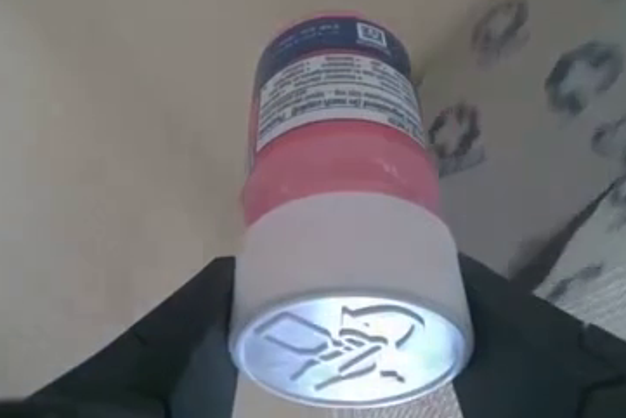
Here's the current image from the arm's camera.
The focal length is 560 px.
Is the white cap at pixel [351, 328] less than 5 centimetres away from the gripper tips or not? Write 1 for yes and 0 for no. 1
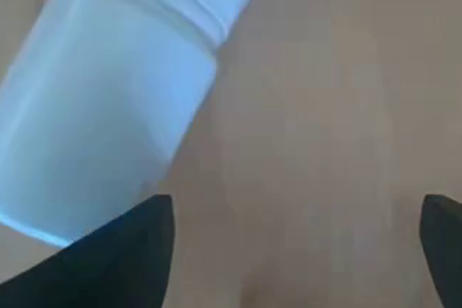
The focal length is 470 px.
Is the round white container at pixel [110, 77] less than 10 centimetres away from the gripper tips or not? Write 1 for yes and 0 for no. 1
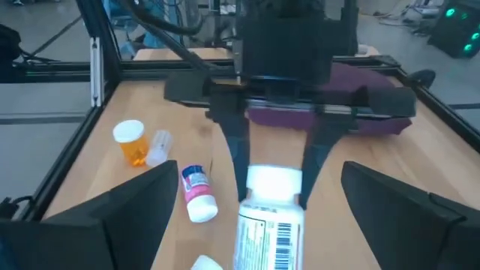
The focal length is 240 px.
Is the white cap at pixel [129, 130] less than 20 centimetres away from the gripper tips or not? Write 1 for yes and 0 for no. 0
